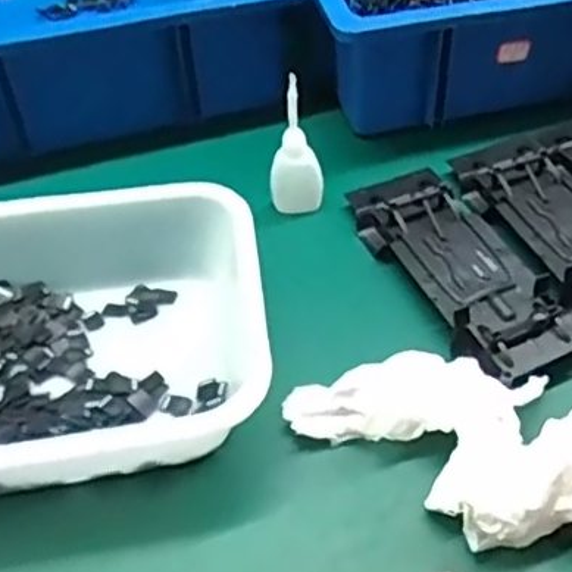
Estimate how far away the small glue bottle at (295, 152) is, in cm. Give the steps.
Opposite edges: (293, 73), (292, 215)
True span ≈ 9.7 cm
Span in pixels = √((293 − 292)² + (215 − 73)²) = 142 px
Focal length ≈ 840 px
Depth = focal length × true span / span in pixels = 840 × 9.7 / 142 = 57.4 cm
